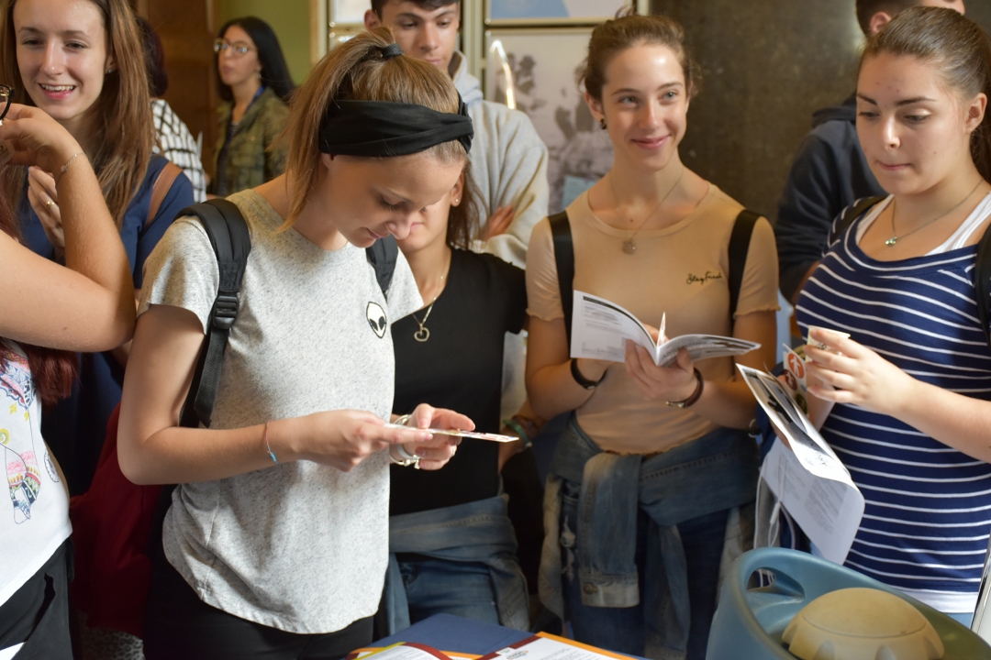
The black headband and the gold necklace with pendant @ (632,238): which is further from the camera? Looks like the gold necklace with pendant.
